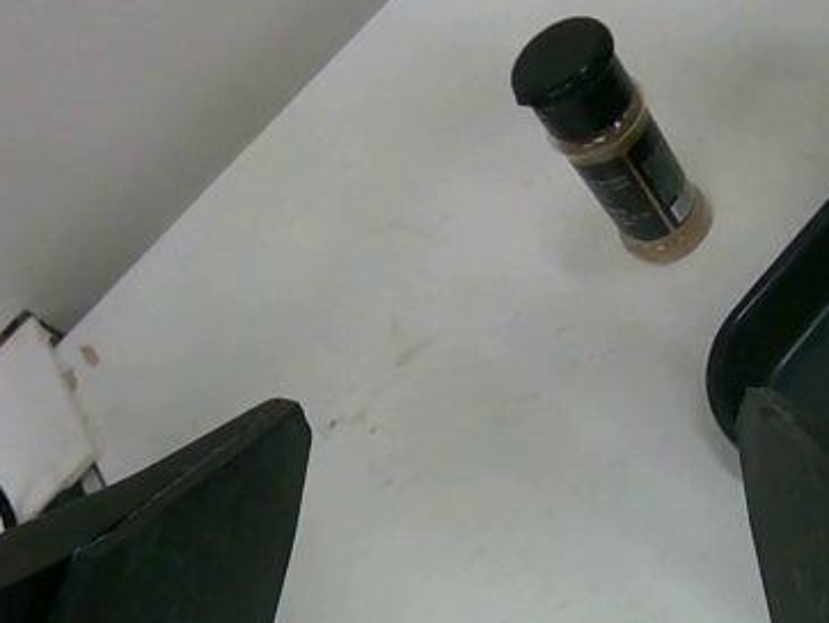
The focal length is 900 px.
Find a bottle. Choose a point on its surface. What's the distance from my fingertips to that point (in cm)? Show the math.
Where the fingertips would meet: at (521, 413), depth ≈ 14.9 cm
Bottle: at (571, 76), depth ≈ 31.6 cm
Forward = object depth − fingertip depth = 31.6 − 14.9 = 16.7 cm
Right of the fingertips ≈ 1.2 cm
Down from the fingertips ≈ -9.6 cm
Straight-line distance = √(forward² + right² + down²) = √(16.7² + 1.2² + (-9.6)²) = 19.3 cm
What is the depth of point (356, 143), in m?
0.57
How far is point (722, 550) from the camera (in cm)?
30.4
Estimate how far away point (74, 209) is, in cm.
65.0
